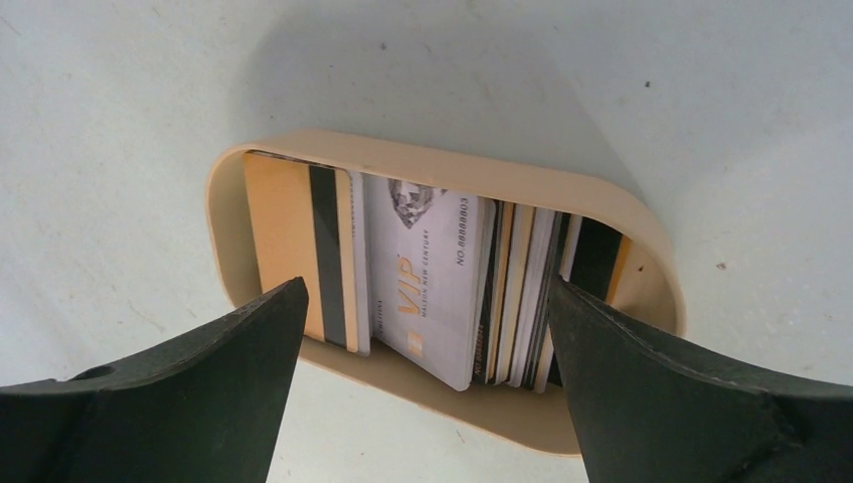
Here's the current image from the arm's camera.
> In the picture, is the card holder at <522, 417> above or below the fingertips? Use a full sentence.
In the picture, the card holder at <522, 417> is below the fingertips.
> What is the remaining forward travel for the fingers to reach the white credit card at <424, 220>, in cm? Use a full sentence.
Along the tool axis, the white credit card at <424, 220> sits beyond the tool tip by 2.4 centimetres.
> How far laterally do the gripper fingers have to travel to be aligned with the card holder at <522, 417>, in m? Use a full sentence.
In the left-right direction, the card holder at <522, 417> is displaced from the claw by 0.039 metres right.
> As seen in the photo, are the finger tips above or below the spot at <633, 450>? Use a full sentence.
In the photo, the finger tips are above the spot at <633, 450>.
